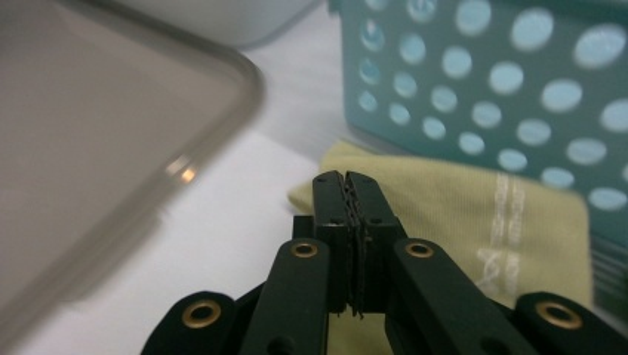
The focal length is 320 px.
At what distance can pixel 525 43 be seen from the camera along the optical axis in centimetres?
8.5

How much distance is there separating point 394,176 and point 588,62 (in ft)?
0.18

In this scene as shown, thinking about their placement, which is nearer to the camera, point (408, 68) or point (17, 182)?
point (408, 68)

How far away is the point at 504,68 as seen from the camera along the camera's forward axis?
0.304 ft

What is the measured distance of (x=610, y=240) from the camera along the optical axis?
0.376 ft

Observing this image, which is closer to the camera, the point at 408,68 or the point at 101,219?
the point at 408,68

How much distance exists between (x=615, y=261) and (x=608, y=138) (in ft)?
0.17

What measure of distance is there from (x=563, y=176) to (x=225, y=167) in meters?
0.13

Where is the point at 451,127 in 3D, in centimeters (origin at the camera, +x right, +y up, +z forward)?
(5.2, 1.9, 12.1)

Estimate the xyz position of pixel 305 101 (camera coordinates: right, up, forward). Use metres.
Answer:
(-0.004, 0.041, 0.171)

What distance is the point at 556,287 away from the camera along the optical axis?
8.6 centimetres

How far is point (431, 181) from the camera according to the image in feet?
0.31

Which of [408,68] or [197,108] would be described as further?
[197,108]

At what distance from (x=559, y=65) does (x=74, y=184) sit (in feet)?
0.62

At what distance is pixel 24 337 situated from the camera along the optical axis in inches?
4.34

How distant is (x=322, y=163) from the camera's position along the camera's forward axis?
0.414ft

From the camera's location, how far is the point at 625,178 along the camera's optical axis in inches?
3.75
